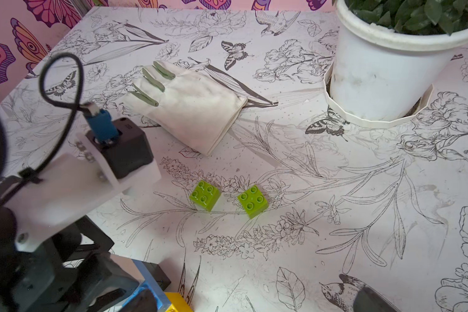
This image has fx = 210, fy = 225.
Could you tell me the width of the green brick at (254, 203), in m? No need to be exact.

0.03 m

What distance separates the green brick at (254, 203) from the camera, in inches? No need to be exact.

11 in

